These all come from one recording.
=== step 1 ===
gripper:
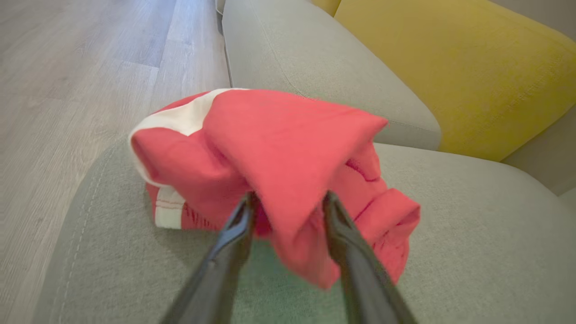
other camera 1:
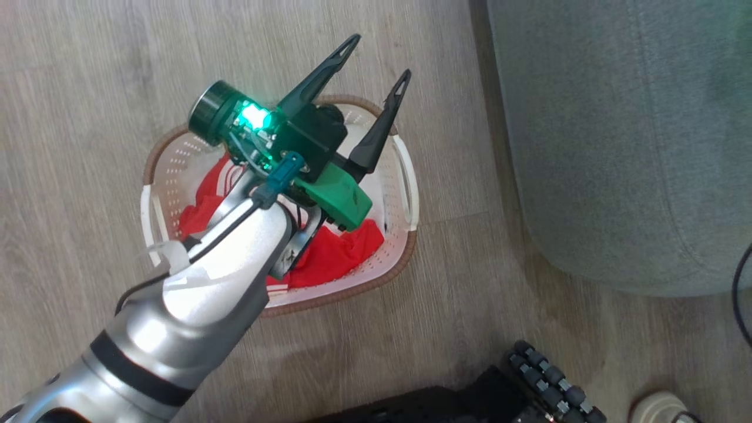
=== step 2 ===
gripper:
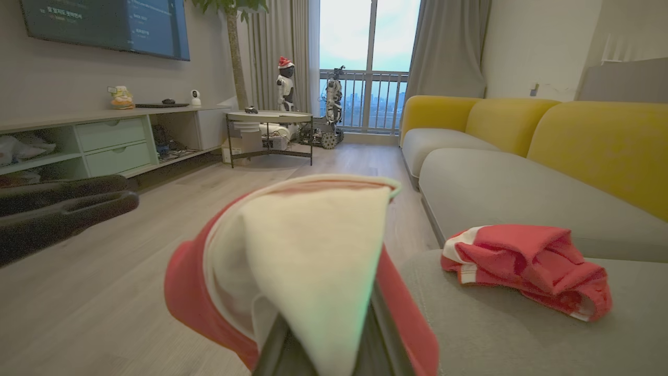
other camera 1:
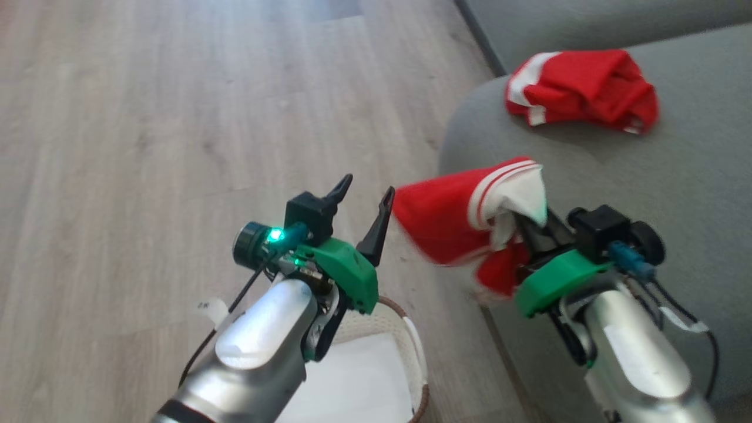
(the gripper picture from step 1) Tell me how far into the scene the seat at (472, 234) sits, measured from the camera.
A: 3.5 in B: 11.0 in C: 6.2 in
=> B
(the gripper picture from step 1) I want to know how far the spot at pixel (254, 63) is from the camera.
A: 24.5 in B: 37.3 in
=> A
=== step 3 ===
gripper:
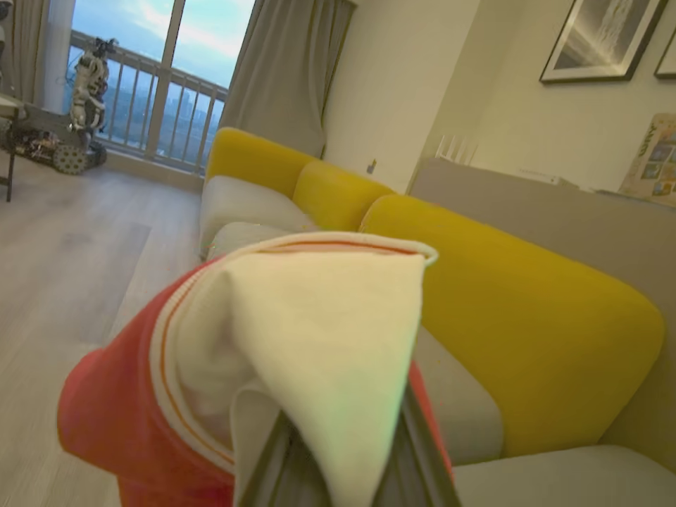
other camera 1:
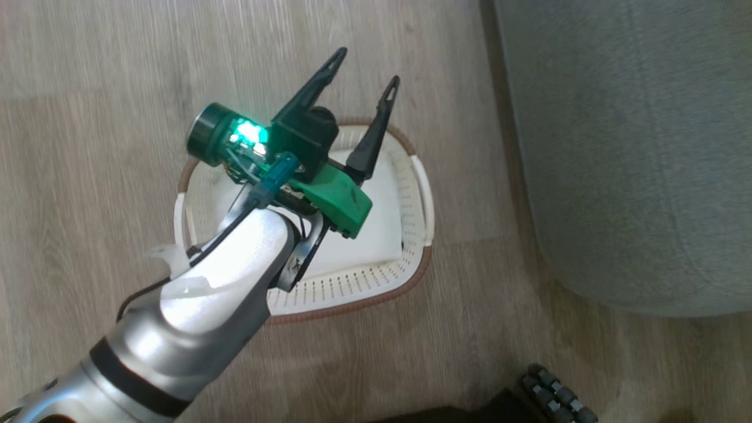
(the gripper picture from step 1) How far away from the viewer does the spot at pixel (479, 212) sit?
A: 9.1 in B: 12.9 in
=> B
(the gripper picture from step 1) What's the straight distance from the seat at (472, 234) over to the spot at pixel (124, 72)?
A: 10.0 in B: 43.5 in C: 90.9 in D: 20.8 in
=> B
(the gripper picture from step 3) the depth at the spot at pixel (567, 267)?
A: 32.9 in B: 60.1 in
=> A
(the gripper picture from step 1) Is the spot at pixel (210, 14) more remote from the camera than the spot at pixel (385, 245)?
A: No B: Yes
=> B
